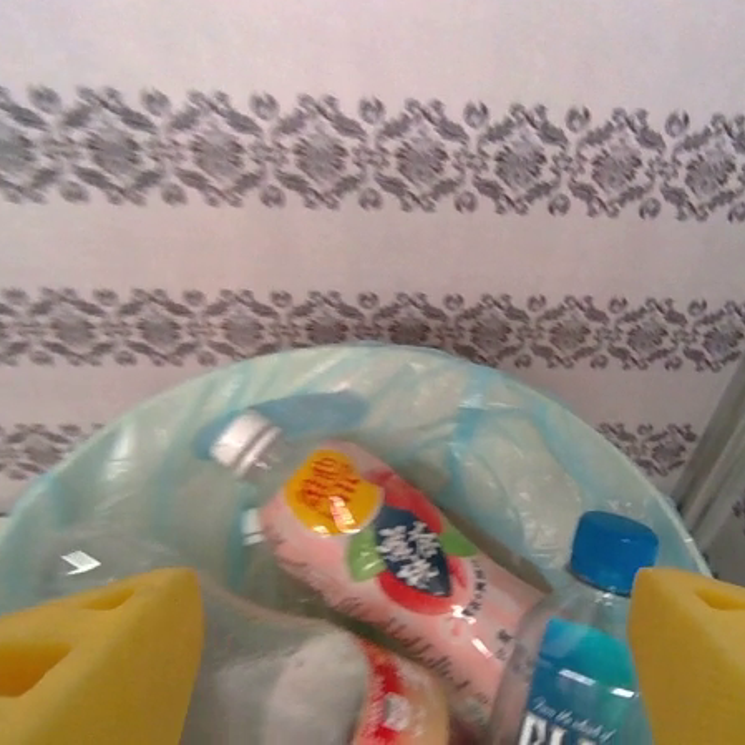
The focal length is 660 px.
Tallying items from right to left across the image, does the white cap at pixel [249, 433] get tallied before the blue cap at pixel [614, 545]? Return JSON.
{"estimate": "no"}
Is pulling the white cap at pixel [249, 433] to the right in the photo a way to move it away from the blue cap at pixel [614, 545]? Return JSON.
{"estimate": "no"}
